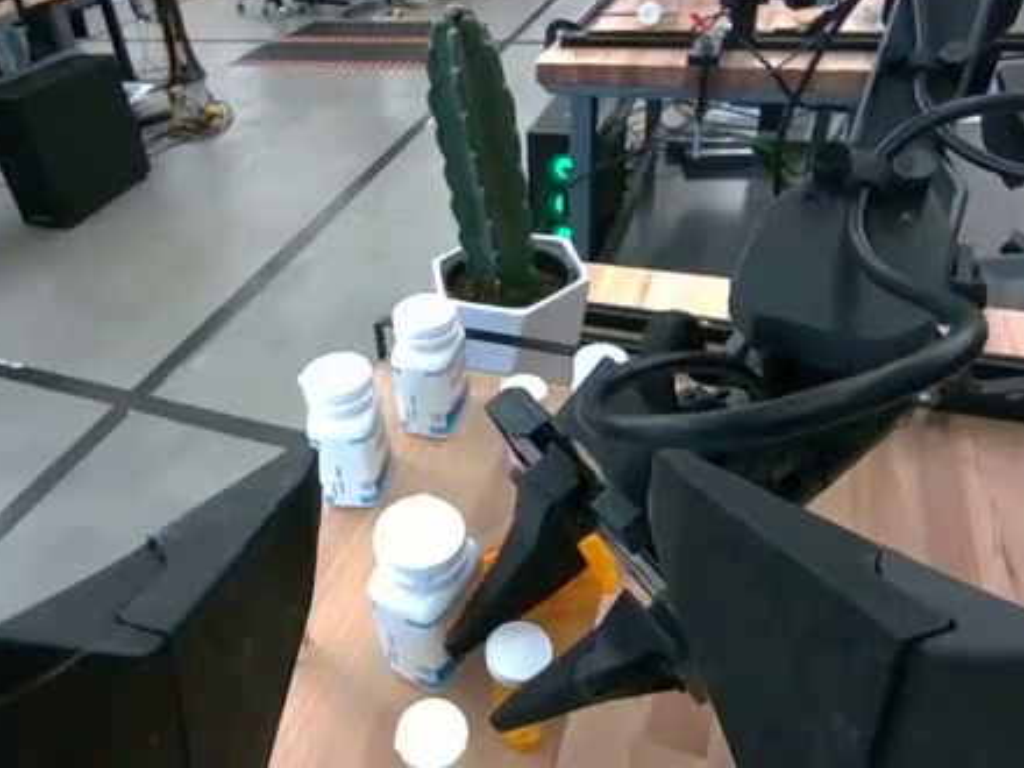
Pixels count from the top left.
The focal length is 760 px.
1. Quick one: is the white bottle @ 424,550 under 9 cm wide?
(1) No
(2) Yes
2
